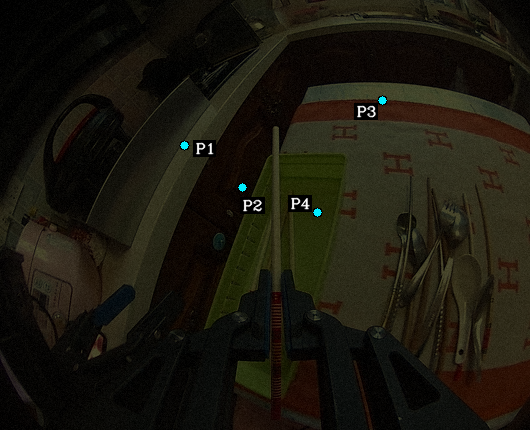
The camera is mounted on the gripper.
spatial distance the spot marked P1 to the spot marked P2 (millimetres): 179
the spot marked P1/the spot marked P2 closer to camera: spot marked P1
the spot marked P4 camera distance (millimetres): 273
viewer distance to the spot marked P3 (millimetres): 315
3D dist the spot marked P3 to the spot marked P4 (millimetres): 293
